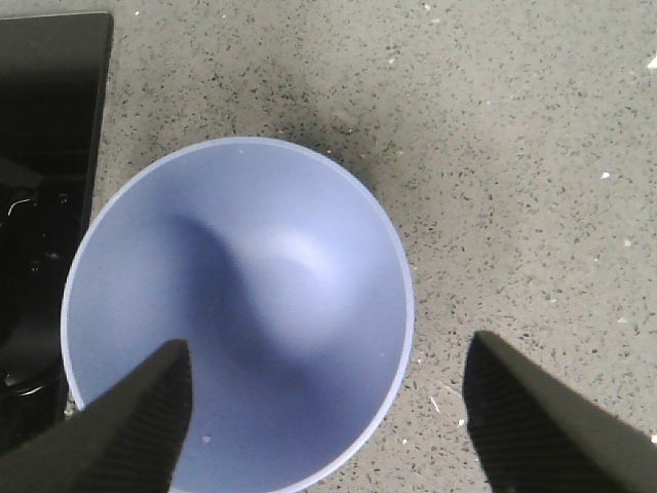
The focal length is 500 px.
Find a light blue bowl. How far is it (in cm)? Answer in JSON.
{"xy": [242, 247], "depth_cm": 27.9}
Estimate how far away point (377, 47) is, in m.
0.311
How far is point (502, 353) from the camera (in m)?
0.101
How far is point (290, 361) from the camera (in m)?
0.267
